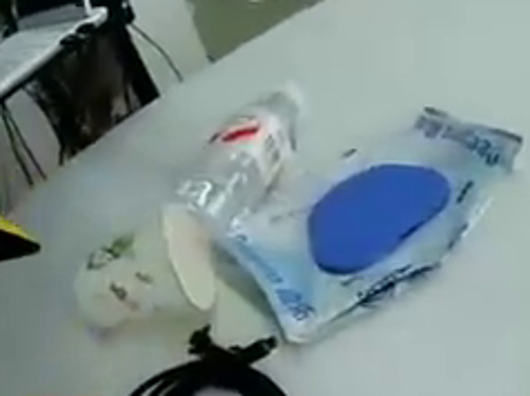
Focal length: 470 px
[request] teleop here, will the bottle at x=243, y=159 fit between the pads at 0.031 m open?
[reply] Nope
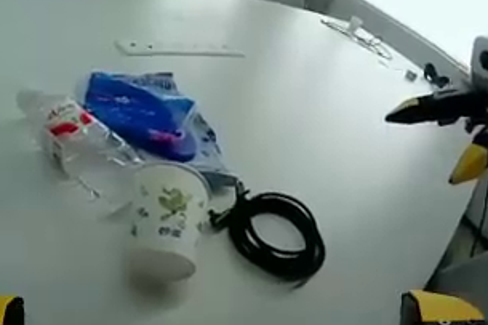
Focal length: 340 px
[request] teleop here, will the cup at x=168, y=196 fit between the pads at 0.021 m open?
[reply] Nope
